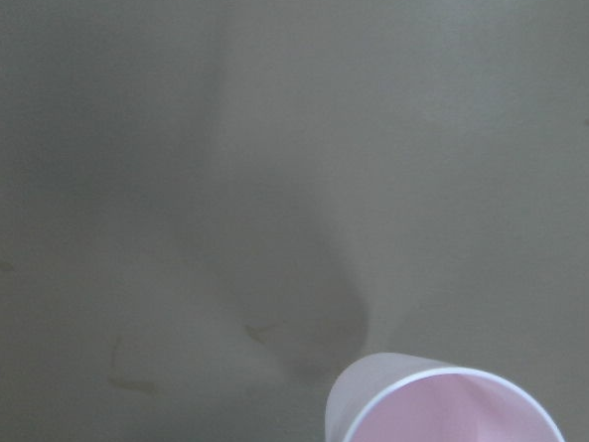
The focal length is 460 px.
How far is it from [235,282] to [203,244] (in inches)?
1.12

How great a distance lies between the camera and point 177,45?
25.8cm

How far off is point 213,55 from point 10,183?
12.8 cm

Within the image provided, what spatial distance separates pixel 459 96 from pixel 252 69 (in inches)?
5.09

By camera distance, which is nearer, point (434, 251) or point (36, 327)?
point (36, 327)

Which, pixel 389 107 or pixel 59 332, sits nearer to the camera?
pixel 59 332

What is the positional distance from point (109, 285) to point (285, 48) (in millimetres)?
166

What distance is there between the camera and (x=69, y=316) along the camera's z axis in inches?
9.74

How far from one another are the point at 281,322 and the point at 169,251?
7.6cm

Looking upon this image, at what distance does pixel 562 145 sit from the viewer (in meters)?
0.299

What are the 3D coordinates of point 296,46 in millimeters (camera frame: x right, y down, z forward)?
(1, -102, 270)

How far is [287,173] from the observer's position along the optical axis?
0.269 meters

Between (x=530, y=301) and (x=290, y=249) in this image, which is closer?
(x=290, y=249)

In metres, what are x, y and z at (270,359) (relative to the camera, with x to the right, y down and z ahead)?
(-0.014, 0.080, 0.268)

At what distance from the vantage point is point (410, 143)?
283 millimetres

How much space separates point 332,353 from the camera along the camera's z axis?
0.275 meters

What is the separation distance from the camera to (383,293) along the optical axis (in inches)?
11.01

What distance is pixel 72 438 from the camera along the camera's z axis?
248 mm

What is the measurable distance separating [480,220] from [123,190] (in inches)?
8.41

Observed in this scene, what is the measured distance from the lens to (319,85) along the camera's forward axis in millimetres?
272

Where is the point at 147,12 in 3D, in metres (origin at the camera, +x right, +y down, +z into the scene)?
(-0.081, -0.114, 0.255)
